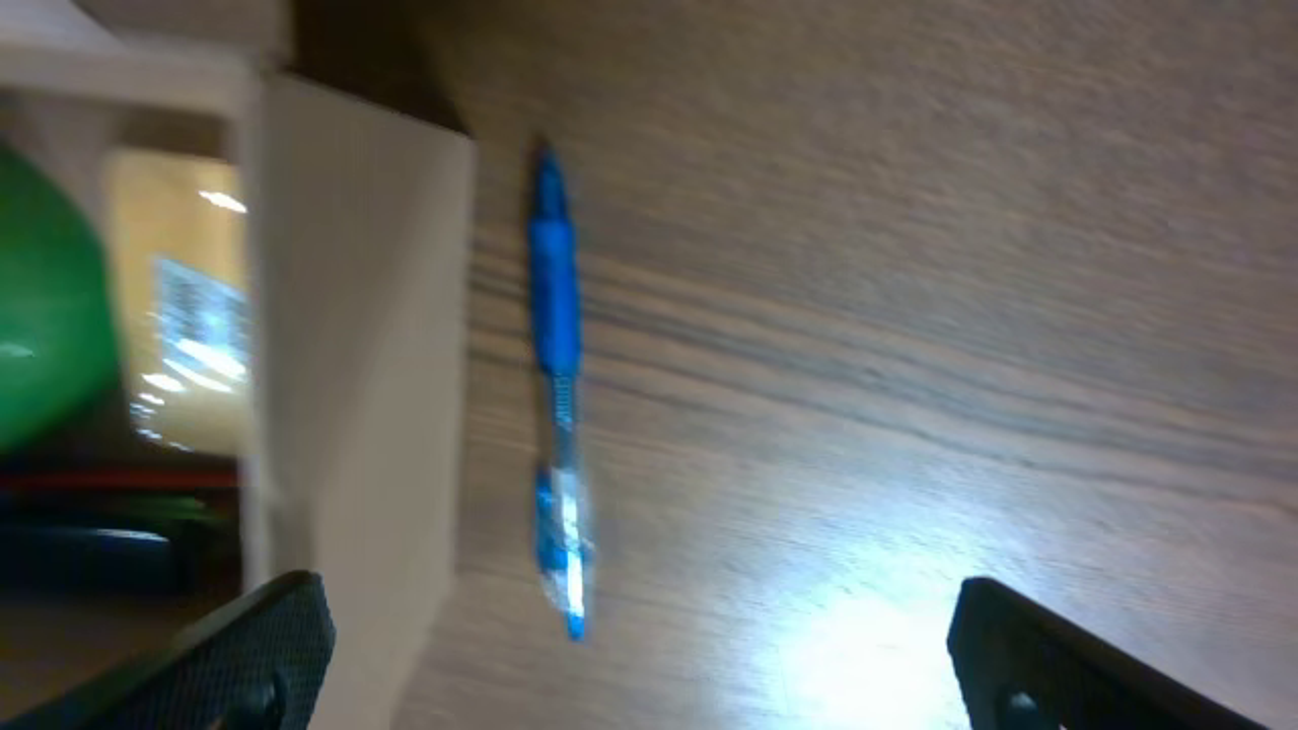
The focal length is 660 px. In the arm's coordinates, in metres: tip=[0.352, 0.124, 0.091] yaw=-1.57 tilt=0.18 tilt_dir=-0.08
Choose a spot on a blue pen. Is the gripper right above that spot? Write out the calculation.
Blue pen: at (564, 540)
Going straight down, the gripper lands at: (639, 396)
Offset right in the picture ~ -0.022 m
Offset up in the picture ~ -0.046 m
Picture right, in the arm's axes = (cos(yaw), sin(yaw)) = (cos(-1.57), sin(-1.57)) = (0.001, -1.000)
Picture up, in the arm's axes = (-sin(yaw), cos(yaw)) = (1.000, 0.001)
Move = offset right * picture right + offset up * picture up = -0.022 * (0.001, -1.000) + (-0.046) * (1.000, 0.001) = (-0.046, 0.022) m
Goal = tip + move = (0.352, 0.124) + (-0.046, 0.022) = (0.306, 0.146) m
Distance to move = sqrt((-0.046)**2 + 0.022**2) = 0.051 m
Lined up (within 0.02 m)? 0.051 >= 0.02, so no
